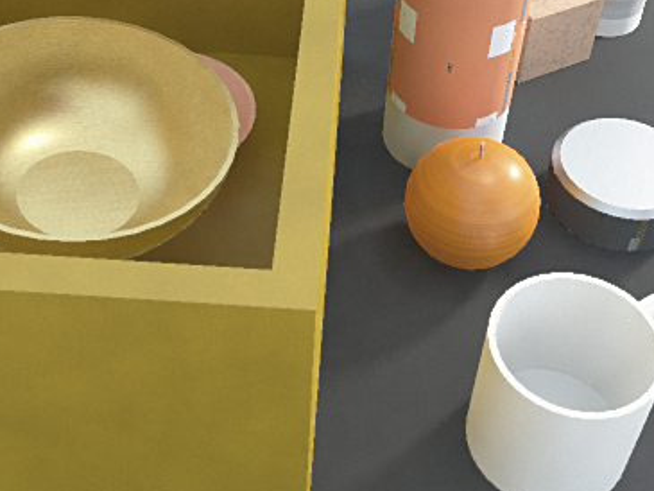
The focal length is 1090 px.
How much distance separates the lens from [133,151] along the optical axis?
0.613 meters

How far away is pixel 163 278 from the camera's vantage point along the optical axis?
0.315 meters

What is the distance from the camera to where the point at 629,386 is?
1.722 feet

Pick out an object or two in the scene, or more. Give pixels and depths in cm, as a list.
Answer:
- bowl (72, 137): 61.3 cm
- can (619, 183): 61.4 cm
- mug (572, 368): 55.7 cm

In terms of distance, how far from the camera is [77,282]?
1.028ft

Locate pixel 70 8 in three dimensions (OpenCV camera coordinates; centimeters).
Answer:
(-16.7, -15.5, 70.9)

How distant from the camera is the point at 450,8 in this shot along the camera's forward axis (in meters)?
0.570

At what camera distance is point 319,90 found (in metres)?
0.374

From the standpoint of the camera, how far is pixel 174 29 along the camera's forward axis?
71.7 centimetres

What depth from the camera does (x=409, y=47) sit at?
1.989 ft

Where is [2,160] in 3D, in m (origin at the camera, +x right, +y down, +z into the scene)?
(-0.175, -0.046, 0.592)
